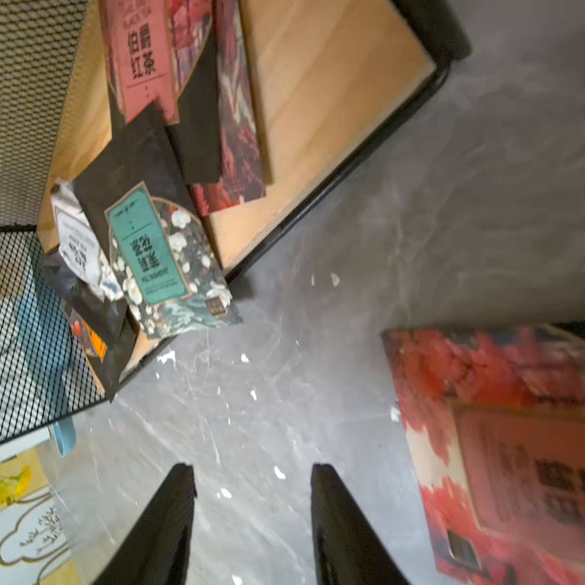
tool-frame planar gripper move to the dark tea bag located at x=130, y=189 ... Left by 2.1 inches / up by 2.4 inches.
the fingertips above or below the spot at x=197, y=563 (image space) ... Above.
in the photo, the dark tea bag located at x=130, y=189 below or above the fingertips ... Above.
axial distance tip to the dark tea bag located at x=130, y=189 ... 3.5 inches.
